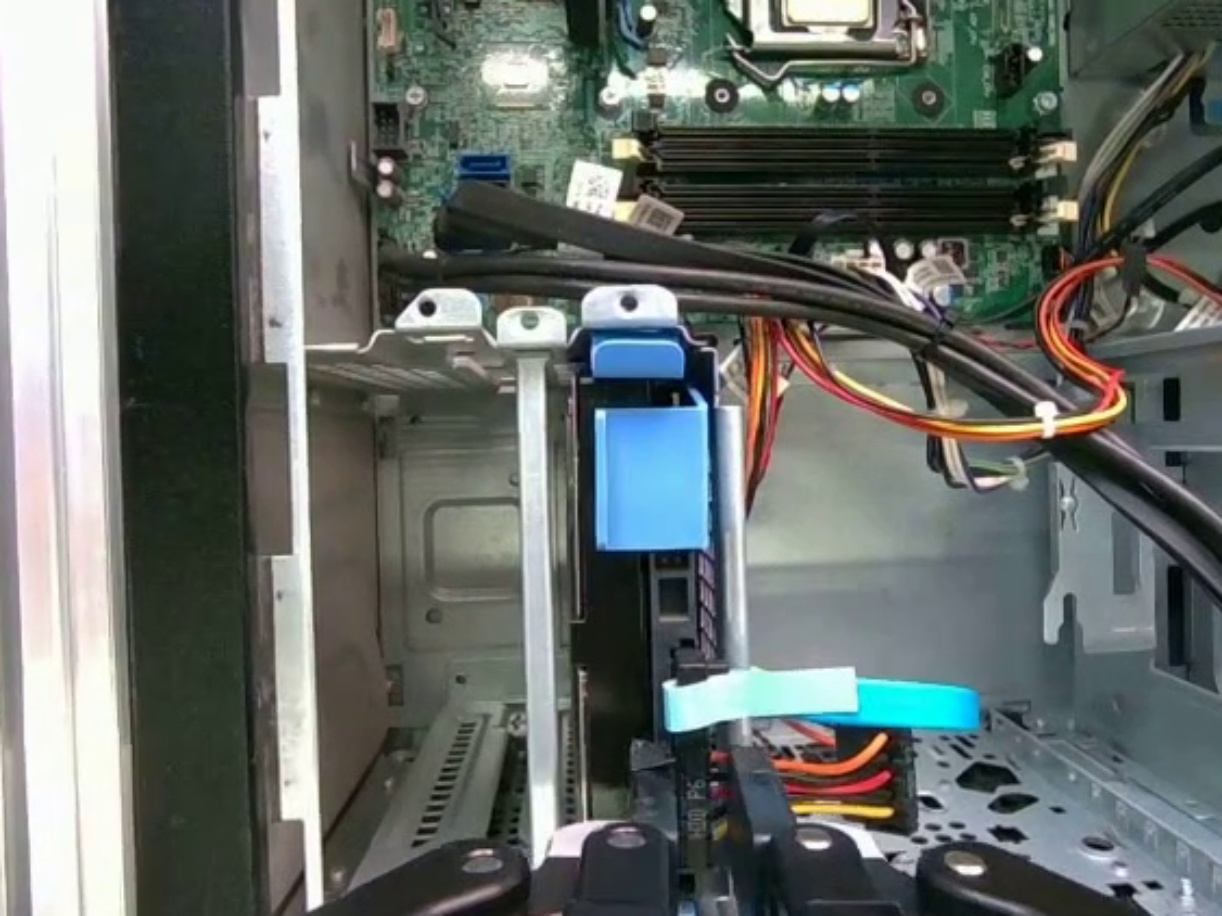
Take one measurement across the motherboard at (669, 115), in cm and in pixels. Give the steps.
True size ≈ 24.3 cm
Edge pixels: (372, 115), (1060, 115)
Size in the image = 1060 − 372 = 688 px
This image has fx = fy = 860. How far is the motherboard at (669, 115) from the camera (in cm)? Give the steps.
Depth = focal length × true size / size in the image = 860 × 24.3 / 688 = 30.4 cm
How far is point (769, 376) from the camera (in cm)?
24.4
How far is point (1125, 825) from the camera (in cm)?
23.2
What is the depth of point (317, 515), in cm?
22.9
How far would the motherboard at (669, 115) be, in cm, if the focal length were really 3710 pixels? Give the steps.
Depth = focal length × true size / size in the image = 3710 × 24.3 / 688 = 131.0 cm
